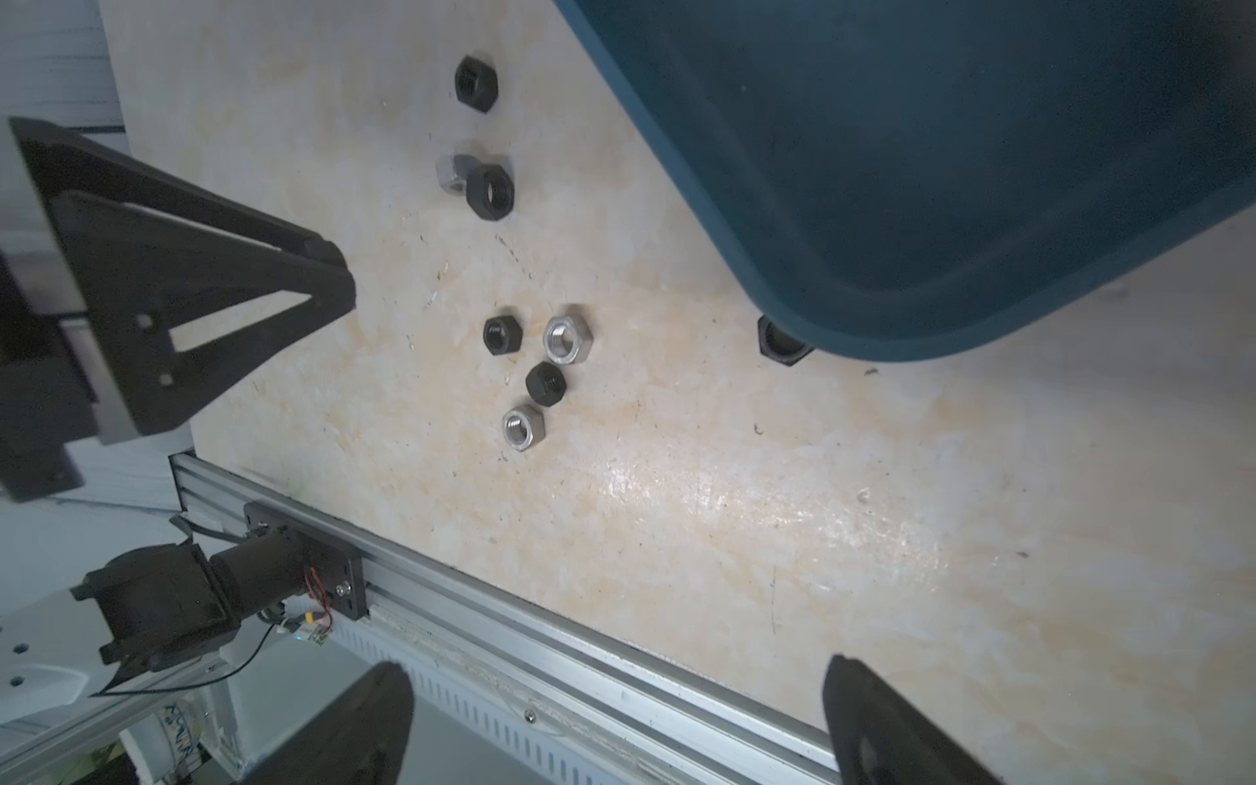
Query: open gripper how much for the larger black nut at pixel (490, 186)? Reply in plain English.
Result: It's about 25 millimetres across.
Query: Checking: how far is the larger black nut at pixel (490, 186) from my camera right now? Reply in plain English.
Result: I'd say 235 millimetres.
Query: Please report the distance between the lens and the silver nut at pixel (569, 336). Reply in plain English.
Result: It's about 245 millimetres away.
